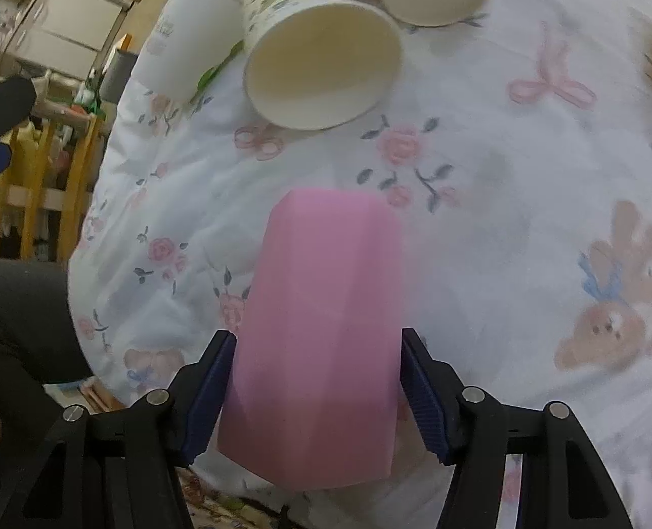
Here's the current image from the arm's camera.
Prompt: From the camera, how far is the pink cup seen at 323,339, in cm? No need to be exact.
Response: 9 centimeters, roughly.

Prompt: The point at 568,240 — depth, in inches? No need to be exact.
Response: The depth is 4 inches.

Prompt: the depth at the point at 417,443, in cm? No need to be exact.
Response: About 11 centimeters.

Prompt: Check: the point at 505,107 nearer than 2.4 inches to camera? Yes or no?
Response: No

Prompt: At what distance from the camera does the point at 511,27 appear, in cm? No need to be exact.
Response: Its depth is about 11 centimeters.

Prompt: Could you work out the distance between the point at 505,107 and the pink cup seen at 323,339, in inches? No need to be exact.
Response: That's roughly 5 inches.

